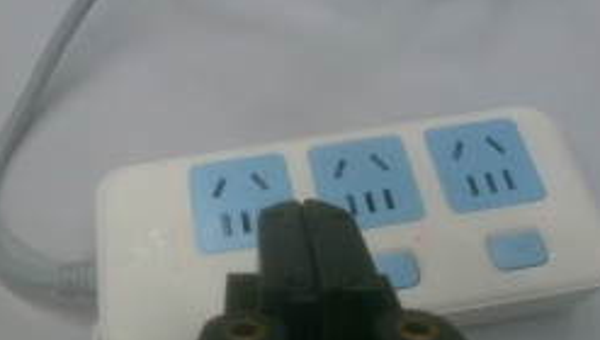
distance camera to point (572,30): 10 inches
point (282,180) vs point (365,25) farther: Point (365,25)
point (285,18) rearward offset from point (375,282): 7 inches
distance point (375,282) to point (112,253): 4 inches
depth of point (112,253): 7 inches
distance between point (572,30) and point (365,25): 4 inches
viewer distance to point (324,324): 3 inches
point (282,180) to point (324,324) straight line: 4 inches
